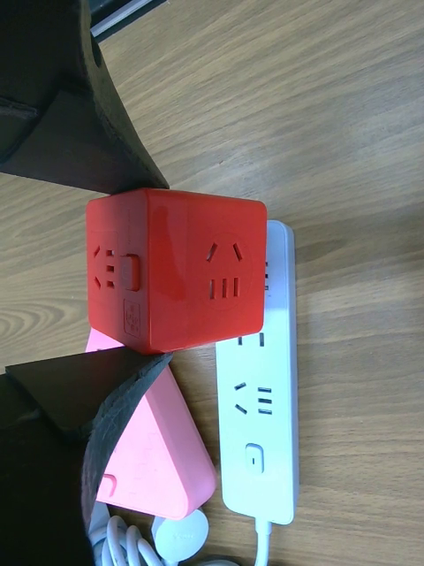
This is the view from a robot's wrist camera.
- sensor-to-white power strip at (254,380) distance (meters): 0.197
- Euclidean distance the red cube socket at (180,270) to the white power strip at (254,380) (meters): 0.100
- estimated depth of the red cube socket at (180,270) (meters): 0.125
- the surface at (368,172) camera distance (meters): 0.186
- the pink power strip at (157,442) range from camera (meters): 0.209
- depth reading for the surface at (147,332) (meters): 0.122
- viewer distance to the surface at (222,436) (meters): 0.209
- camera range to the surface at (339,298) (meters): 0.199
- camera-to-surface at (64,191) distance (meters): 0.276
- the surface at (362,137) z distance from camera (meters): 0.186
